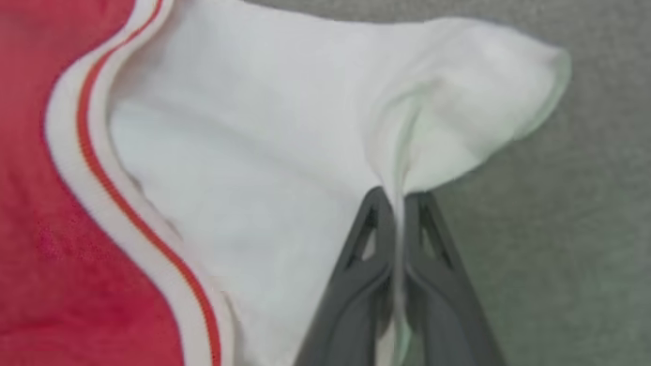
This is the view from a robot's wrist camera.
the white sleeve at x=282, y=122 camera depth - 147 mm
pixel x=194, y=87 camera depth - 155 mm
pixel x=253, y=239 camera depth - 138 mm
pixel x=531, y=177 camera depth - 129 mm
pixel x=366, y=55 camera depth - 140 mm
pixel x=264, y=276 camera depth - 134 mm
